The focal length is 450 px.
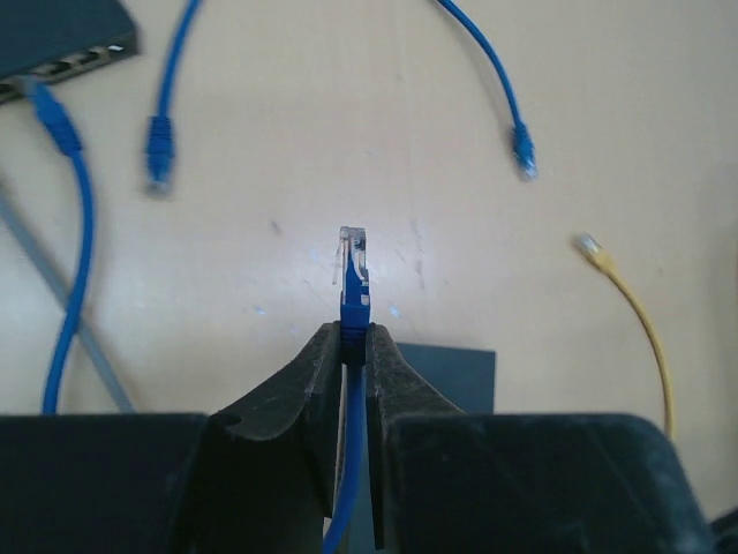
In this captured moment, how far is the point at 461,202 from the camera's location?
336mm

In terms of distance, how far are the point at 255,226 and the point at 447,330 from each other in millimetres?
149

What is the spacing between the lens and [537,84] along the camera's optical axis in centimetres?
38.3

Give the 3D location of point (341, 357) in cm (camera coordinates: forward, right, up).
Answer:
(13.0, -0.9, -2.1)

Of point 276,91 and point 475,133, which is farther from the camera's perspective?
point 475,133

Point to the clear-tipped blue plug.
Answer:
(353,260)

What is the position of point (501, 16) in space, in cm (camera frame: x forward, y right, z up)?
(37.2, 10.7, 22.2)

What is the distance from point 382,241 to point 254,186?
0.294 ft

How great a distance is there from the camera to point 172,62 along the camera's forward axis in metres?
0.25

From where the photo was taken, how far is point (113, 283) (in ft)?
0.77

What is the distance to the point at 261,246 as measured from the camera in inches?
10.58

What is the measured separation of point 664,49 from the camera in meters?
0.47

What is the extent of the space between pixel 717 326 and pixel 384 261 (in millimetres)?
387

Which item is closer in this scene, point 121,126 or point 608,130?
point 121,126

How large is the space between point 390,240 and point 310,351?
0.652ft

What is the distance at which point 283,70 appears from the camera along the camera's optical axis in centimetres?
28.5

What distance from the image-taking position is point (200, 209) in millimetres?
256

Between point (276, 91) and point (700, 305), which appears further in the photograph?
point (700, 305)

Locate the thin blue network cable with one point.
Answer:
[352,473]
